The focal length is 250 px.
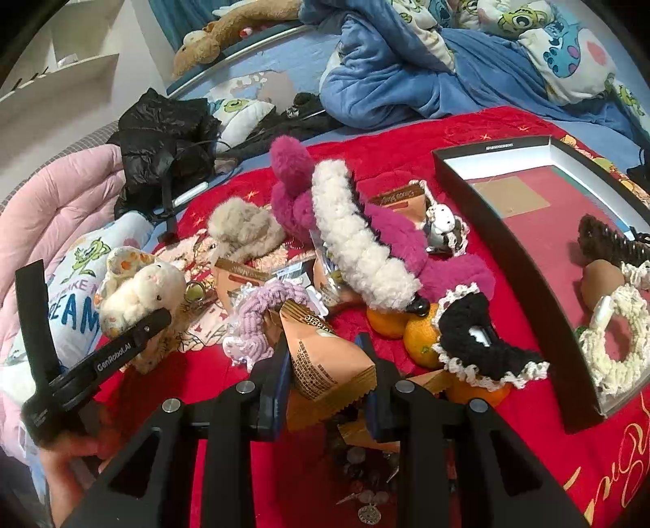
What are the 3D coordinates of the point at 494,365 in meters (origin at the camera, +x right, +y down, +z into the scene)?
(0.074, 0.039, 0.085)

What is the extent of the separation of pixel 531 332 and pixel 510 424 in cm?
6.4

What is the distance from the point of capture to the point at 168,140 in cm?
66.8

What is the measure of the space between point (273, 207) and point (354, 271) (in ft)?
0.420

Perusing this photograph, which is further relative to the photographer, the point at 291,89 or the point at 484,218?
the point at 291,89

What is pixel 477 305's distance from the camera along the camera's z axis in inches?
4.33

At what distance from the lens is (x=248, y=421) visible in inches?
2.56

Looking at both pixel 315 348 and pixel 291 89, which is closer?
pixel 315 348

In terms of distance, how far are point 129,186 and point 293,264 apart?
0.783m

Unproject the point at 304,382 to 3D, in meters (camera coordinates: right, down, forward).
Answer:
(-0.007, 0.040, 0.088)

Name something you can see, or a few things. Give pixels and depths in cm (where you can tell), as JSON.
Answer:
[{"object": "orange triangular snack packet", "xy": [325, 358], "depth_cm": 8.6}, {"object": "black-rimmed box", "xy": [488, 228], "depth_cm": 17.5}, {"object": "white fluffy hair clip", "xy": [358, 244], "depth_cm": 14.0}, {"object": "magenta plush", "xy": [293, 191], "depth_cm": 20.3}, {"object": "pink quilt", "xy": [53, 203]}, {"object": "dark hair clip", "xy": [605, 240]}]

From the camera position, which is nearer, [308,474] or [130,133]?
[308,474]

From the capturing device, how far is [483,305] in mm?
110

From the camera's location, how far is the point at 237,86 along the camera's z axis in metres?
0.899

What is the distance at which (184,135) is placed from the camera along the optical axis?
730mm

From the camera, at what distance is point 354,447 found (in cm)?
11.4

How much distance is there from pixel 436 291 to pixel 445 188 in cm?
18.5

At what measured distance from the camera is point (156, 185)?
25.33 inches
